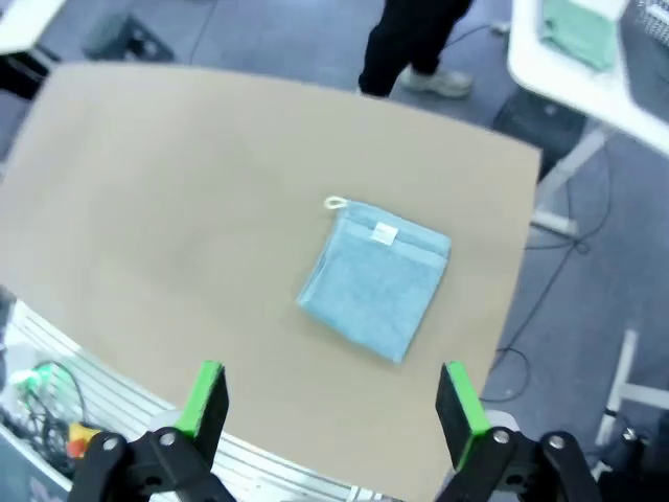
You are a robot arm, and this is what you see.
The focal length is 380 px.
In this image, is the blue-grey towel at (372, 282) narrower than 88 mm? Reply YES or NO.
NO

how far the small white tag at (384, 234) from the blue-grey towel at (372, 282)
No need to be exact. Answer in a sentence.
It's about 72 mm.

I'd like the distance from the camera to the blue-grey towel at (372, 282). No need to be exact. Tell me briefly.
Roughly 526 mm from the viewpoint.

